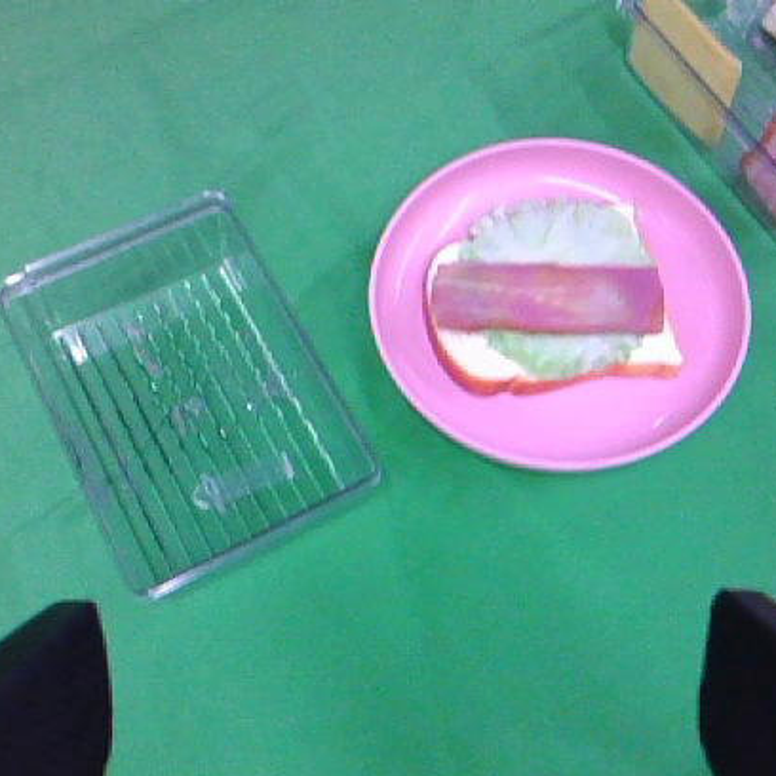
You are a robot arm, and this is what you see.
Prompt: Would a gripper nudging the sandwich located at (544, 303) straight to the image's closest side edge push it right or left?
Response: Right.

Prompt: Which way should the wrist camera pan, left or right, to bring the sandwich to the middle of the image?
Response: Right.

